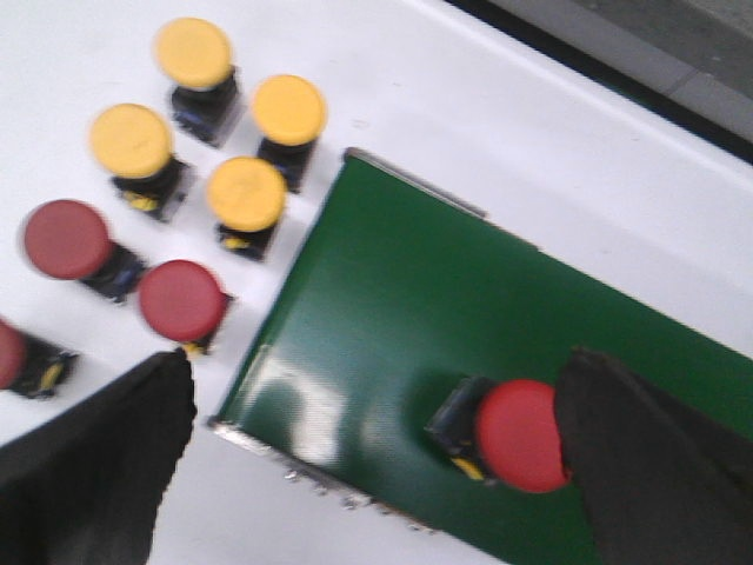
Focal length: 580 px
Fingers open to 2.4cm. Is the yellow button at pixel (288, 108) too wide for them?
yep
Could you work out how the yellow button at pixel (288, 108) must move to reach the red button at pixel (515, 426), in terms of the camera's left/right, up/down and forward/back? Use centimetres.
9.5cm to the right; 13.6cm down; 8.7cm back
